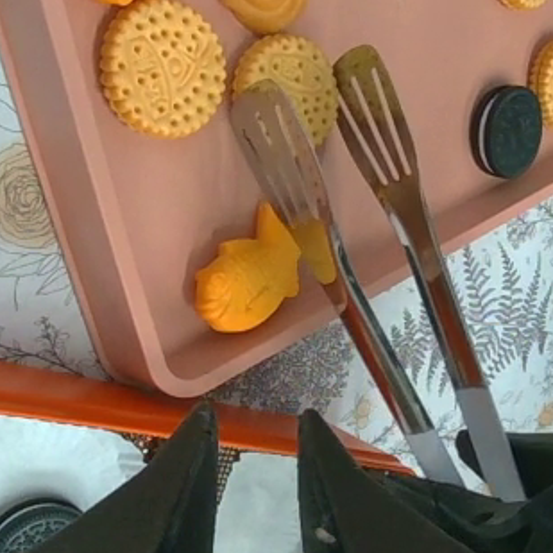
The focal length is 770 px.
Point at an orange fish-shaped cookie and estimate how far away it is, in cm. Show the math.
Position in the image: (247, 280)
Edges: (221, 248), (280, 305)
Apparent size = √((280 - 221)² + (305 - 248)²) = 82 px
Real size ≈ 3.4 cm
Distance = focal length × real size / apparent size = 770 × 3.4 / 82 = 31.9 cm
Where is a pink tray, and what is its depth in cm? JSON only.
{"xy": [147, 195], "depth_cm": 29.0}
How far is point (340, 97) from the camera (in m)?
0.315
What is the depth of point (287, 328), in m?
0.321
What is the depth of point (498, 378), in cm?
48.4
